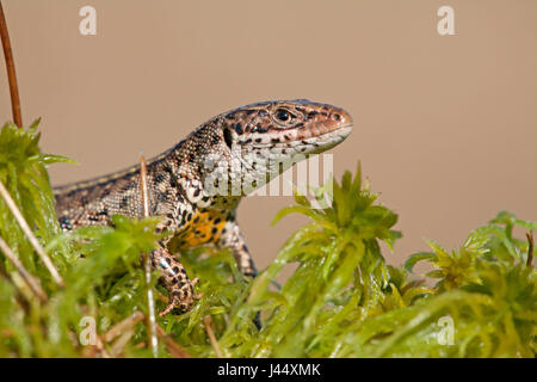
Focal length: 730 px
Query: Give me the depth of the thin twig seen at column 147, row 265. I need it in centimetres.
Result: Around 6.8 cm.
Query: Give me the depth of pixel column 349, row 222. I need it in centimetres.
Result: Around 7.1 cm.
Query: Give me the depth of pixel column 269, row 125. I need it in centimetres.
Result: Around 9.3 cm.
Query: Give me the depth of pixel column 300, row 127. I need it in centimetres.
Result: Around 9.2 cm.
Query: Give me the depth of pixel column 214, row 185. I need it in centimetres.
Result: Around 9.7 cm.
